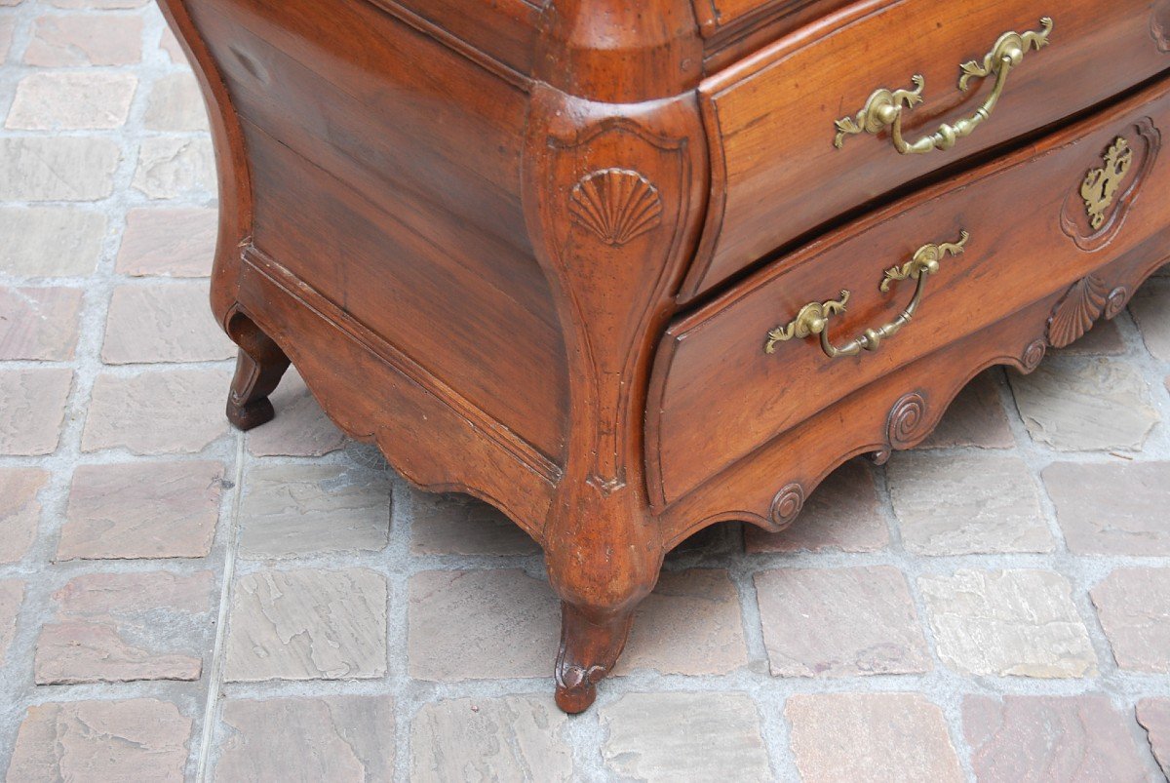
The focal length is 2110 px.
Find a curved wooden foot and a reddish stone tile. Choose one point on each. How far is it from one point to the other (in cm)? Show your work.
Curved wooden foot: pixel (253, 374), depth ≈ 192.5 cm
Reddish stone tile: pixel (1049, 740), depth ≈ 169.9 cm
Offset across the image ≈ 74.0 cm
Depth offset = 192.5 − 169.9 = 22.6 cm
Straight-line distance = √(offset across the image² + depth offset²) = √(74.0² + 22.6²) = 77.4 cm
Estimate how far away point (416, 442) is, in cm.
174.1
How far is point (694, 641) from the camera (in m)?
1.777
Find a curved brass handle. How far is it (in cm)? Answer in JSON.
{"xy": [948, 134], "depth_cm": 153.3}
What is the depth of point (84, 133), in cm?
235.7
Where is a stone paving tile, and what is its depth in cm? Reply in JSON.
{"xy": [1007, 623], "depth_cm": 178.9}
